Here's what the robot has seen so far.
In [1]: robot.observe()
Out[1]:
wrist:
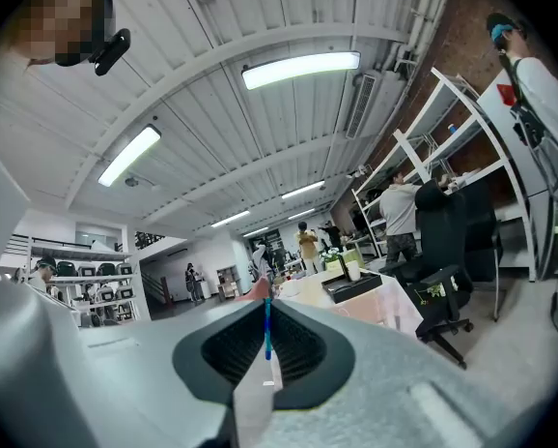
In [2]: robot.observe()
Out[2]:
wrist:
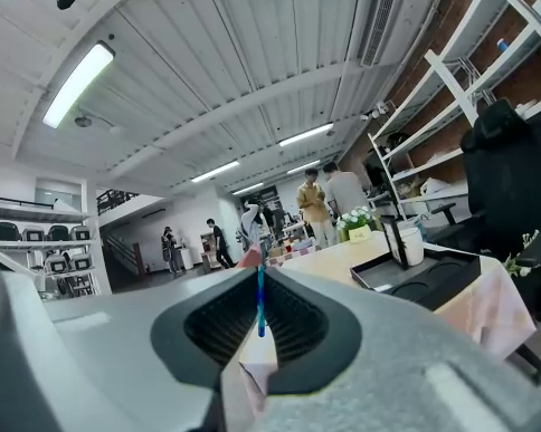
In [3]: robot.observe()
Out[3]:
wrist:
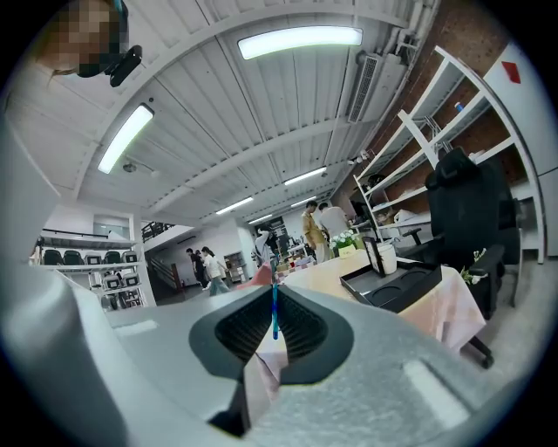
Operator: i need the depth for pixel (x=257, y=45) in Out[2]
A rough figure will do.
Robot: roughly 1.3 meters
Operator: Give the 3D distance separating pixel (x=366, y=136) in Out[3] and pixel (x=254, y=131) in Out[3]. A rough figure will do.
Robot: roughly 2.7 meters
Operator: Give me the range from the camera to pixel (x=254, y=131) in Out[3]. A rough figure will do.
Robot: roughly 2.0 meters
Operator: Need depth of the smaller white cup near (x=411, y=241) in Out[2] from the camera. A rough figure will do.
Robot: roughly 0.4 meters
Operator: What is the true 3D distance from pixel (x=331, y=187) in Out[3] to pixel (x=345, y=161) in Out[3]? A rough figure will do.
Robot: roughly 1.5 meters
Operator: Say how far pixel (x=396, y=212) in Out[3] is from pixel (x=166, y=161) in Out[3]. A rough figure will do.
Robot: roughly 4.6 meters
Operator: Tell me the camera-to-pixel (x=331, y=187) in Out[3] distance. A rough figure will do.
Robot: roughly 5.2 meters
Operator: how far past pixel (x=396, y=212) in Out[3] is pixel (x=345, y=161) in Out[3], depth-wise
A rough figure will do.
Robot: roughly 1.6 meters
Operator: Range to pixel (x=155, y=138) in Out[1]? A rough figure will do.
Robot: roughly 1.1 meters
